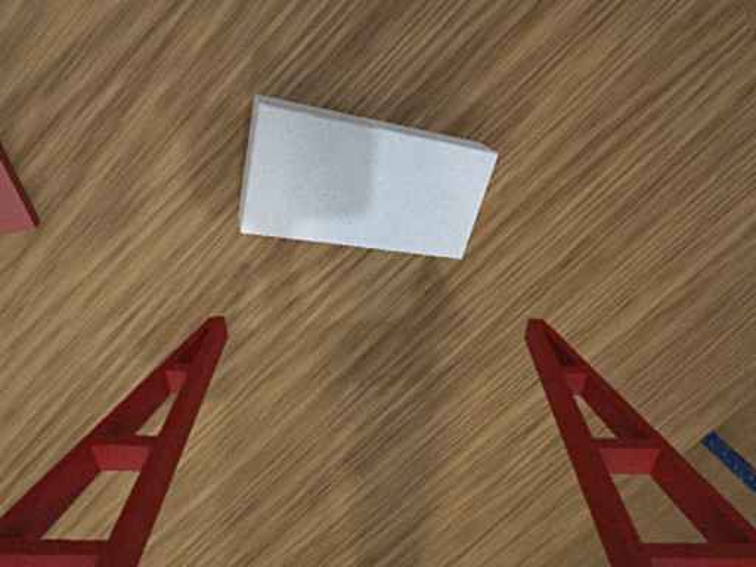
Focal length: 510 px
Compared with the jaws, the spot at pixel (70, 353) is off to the left.
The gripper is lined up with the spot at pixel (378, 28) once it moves 1 mm right and 67 mm up.
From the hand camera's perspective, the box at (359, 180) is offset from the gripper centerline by 3 mm up.
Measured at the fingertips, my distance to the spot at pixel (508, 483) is 354 mm.
